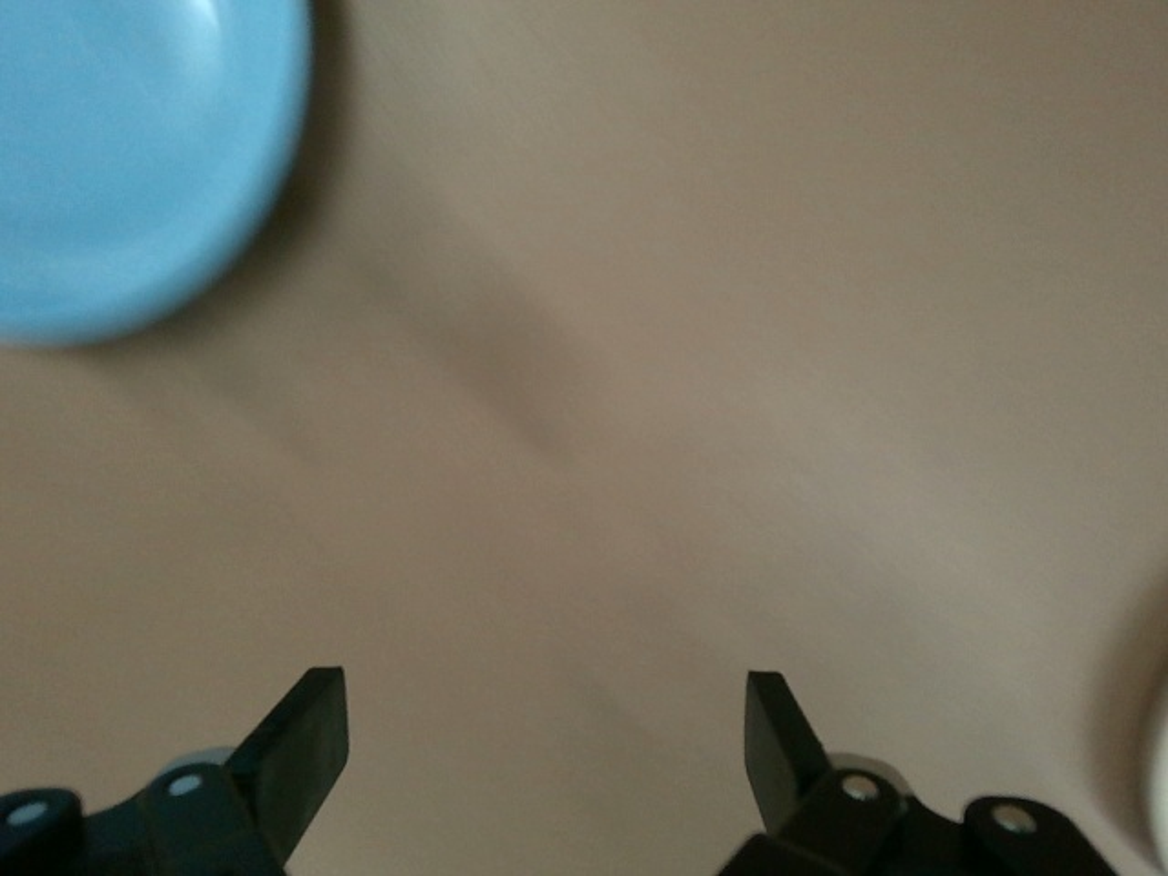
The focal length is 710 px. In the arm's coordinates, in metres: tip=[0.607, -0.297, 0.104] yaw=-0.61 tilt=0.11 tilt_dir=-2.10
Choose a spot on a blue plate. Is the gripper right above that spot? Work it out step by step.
Blue plate: at (152, 114)
Where the gripper would land: (559, 553)
Offset right in the image ≈ -0.128 m
Offset up in the image ≈ 0.158 m
Image right, in the arm's axes = (cos(yaw), sin(yaw)) = (cos(-0.61), sin(-0.61)) = (0.820, -0.573)
Image up, in the arm's axes = (-sin(yaw), cos(yaw)) = (0.573, 0.820)
Move = offset right × image right + offset up × image up = -0.128 × (0.820, -0.573) + 0.158 × (0.573, 0.820) = (-0.014, 0.203) m
Target = tip + move = (0.607, -0.297) + (-0.014, 0.203) = (0.593, -0.094) m
Distance to move = √((-0.014)² + 0.203²) = 0.203 m
Lined up (within 0.02 m)? 0.203 ≥ 0.02, so no
